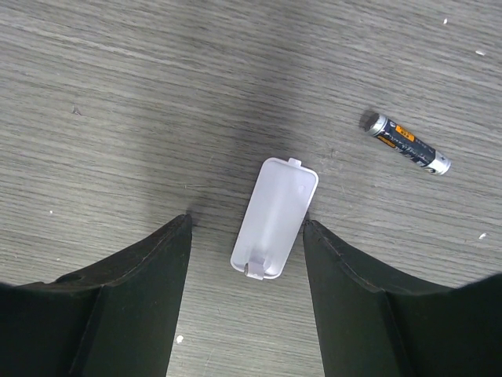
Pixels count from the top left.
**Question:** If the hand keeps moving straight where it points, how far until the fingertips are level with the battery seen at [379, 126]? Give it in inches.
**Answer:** 0.9 inches

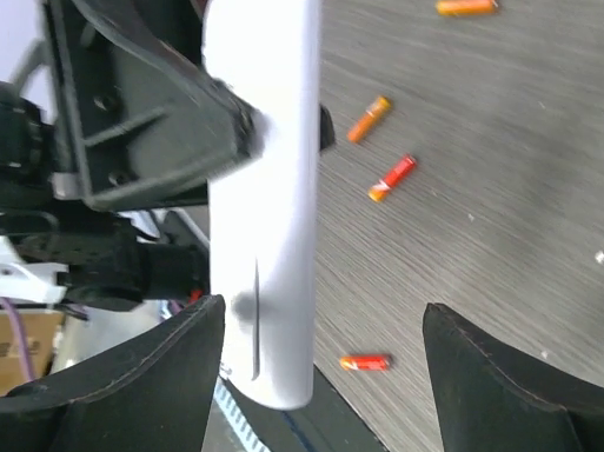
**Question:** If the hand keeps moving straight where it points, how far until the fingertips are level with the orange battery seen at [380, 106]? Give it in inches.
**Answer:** 8.9 inches

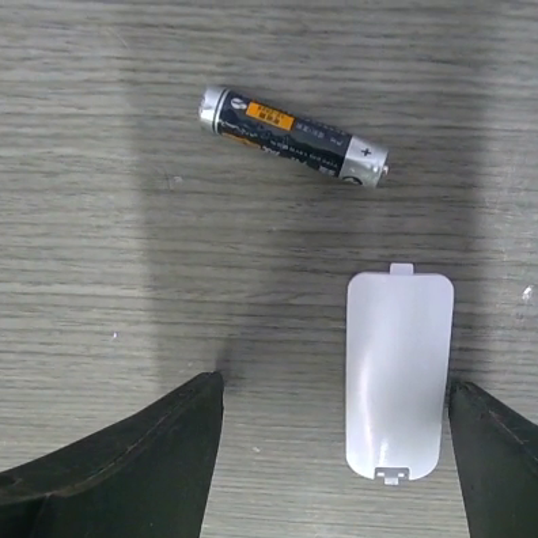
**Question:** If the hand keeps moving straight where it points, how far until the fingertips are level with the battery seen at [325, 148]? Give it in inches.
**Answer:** 0.9 inches

